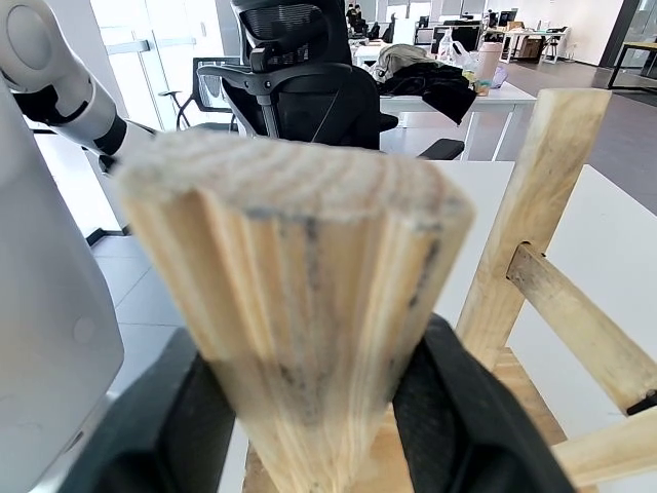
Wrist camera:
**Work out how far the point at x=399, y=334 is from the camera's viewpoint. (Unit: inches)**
2.5in

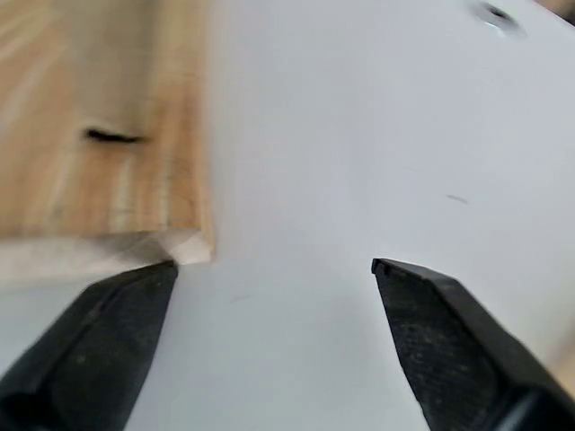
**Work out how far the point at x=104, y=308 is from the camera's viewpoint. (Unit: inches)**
2.5in

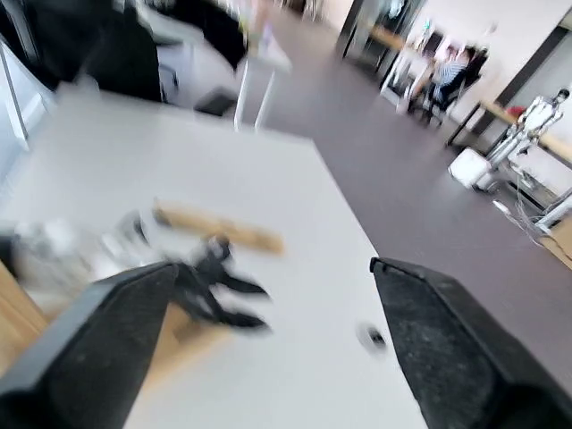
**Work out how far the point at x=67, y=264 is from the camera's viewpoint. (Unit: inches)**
11.8in

